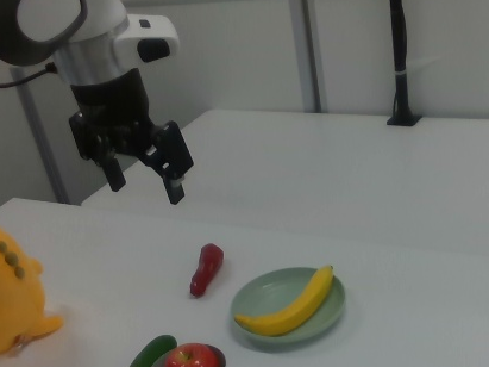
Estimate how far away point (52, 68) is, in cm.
76.1
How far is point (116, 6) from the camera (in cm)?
72.8
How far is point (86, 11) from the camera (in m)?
0.696
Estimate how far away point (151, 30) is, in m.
0.751
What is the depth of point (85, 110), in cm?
78.3
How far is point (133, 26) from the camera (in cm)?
75.1
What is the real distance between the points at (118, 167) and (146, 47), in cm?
19.4
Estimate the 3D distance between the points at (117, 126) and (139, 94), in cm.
4.3
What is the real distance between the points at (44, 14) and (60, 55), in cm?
9.3
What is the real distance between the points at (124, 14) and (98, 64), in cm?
6.2
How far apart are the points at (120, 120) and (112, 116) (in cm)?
1.0
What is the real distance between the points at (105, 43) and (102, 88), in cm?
5.5
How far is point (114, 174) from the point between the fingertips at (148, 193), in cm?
4.9
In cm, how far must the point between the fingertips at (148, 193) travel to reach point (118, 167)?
5.1
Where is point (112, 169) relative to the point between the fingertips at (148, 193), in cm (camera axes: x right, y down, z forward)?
-4.4, -2.9, -0.2
